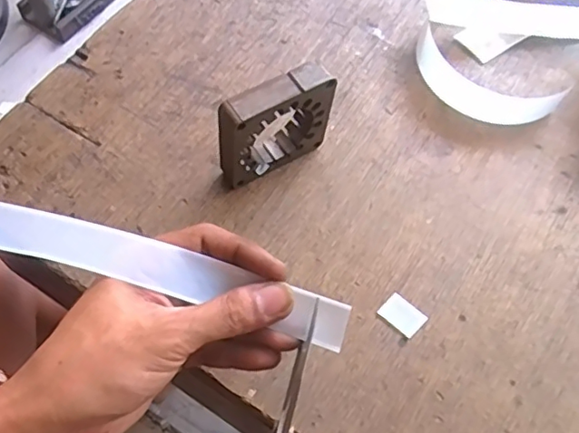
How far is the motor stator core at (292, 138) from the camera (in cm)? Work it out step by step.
Opposite edges: (218, 147), (335, 93)
Physical size: about 8.4 cm
Apparent size = sqrt((335 - 218)^2 + (147 - 93)^2) = 129 px
Focal length: about 560 px
Depth = focal length * physical size / apparent size = 560 * 8.4 / 129 = 36.5 cm
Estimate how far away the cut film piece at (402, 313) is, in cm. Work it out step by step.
Opposite edges: (385, 301), (419, 330)
Physical size: about 2.8 cm
Apparent size = sqrt((419 - 385)^2 + (330 - 301)^2) = 45 px
Depth = focal length * physical size / apparent size = 560 * 2.8 / 45 = 34.8 cm
